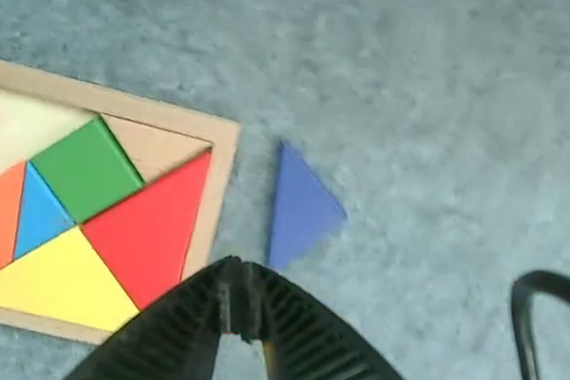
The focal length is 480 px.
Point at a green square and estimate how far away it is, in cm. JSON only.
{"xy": [85, 167], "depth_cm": 20.8}
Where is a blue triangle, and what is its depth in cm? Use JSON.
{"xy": [308, 212], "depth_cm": 21.3}
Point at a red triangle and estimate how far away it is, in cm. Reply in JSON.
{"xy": [140, 236], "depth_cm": 21.6}
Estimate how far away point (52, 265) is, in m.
0.218
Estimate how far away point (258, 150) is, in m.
0.215
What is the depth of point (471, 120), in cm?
21.3
